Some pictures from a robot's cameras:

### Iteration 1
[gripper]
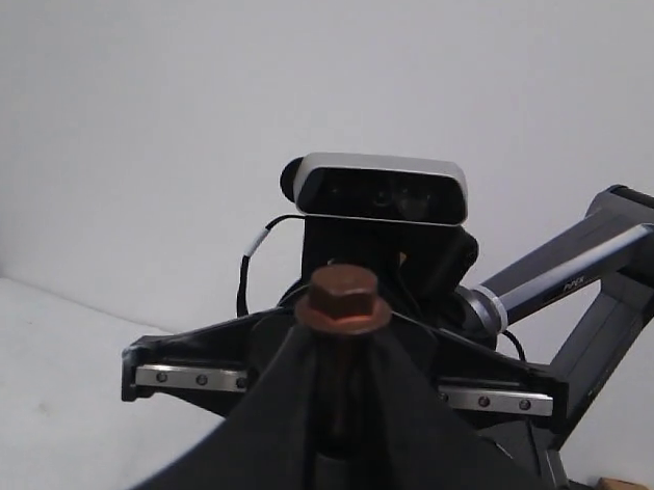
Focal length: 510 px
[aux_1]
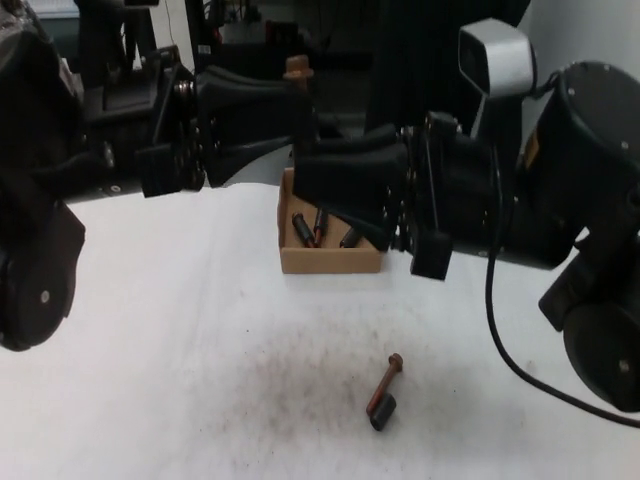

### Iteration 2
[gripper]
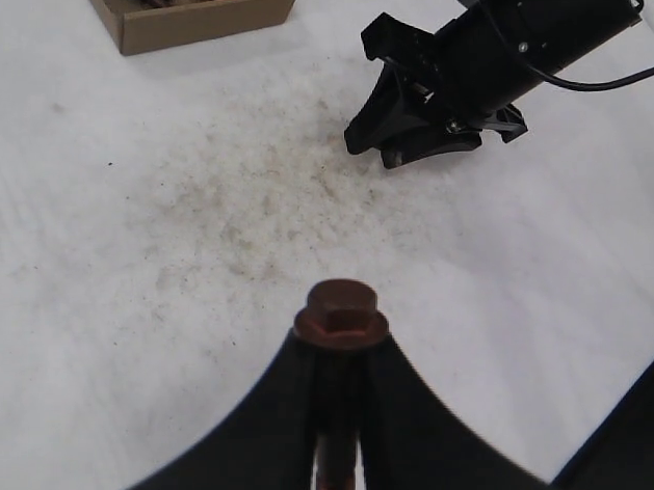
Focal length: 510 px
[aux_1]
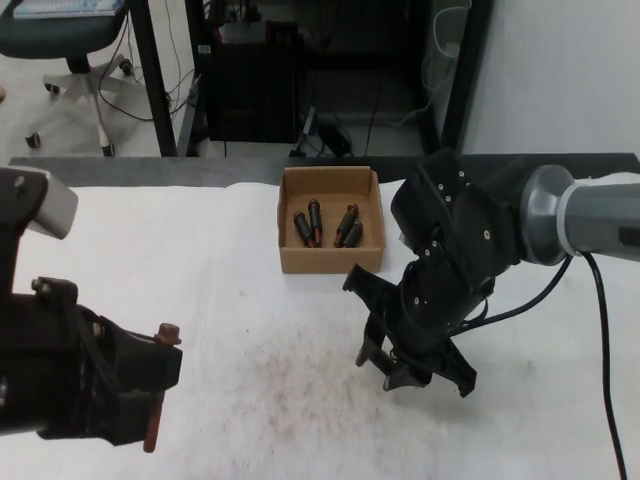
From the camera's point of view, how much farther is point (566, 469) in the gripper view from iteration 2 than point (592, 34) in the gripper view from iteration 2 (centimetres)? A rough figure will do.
9 cm

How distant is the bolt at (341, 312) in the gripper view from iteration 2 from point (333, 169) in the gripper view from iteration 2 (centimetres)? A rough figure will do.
32 cm

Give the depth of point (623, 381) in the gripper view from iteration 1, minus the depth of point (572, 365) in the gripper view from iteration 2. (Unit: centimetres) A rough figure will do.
25 cm

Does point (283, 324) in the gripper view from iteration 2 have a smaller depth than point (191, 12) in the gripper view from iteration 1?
Yes

